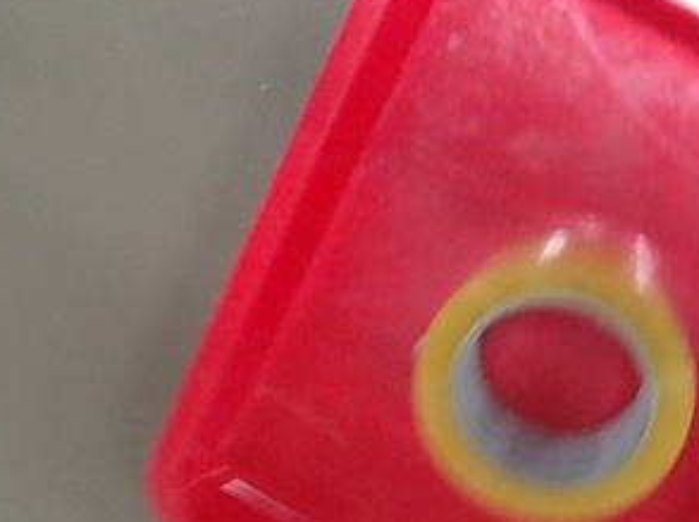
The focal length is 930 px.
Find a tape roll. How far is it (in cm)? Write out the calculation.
Location: (528, 473)
Endpoints: (427, 450), (679, 324)
Size in the image = √((679 − 427)² + (450 − 324)²) = 282 px
Physical size ≈ 12.4 cm
Distance from the camera = focal length × physical size / size in the image = 930 × 12.4 / 282 = 40.9 cm
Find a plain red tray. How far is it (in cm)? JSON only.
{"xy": [533, 79], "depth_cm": 38.9}
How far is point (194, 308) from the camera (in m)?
0.445
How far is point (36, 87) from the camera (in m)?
0.433
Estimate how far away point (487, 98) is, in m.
0.394
